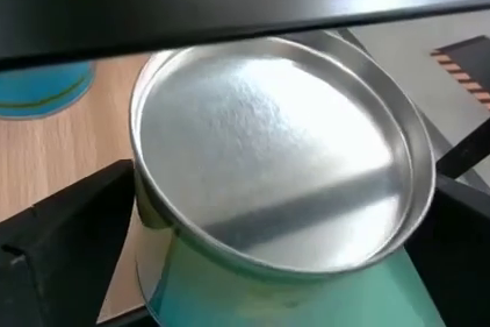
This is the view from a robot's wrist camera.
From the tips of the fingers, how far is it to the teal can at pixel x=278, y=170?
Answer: 23mm in a straight line.
